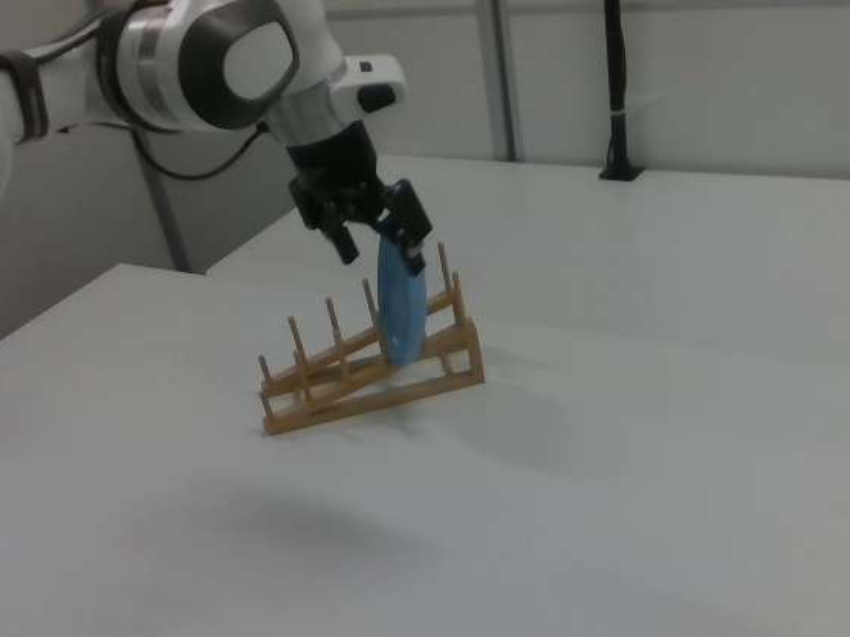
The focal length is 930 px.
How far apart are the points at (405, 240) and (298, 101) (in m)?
0.169
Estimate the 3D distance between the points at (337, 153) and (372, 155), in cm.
4.3
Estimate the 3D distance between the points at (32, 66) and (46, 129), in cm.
4.6
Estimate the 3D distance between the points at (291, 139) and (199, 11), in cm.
14.8
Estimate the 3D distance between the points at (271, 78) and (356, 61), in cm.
13.0
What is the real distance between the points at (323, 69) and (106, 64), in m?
0.171
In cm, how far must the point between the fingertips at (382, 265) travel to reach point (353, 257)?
4.3
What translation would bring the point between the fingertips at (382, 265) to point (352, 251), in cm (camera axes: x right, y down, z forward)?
-3.5, -1.7, 2.1
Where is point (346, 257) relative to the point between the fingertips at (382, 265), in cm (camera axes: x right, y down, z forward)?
-4.0, -1.0, 1.5
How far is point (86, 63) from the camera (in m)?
0.732
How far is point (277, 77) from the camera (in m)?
0.729
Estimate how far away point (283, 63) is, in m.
0.732
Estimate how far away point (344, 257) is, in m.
0.972
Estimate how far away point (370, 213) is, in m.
0.888
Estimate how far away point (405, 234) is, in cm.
87.9
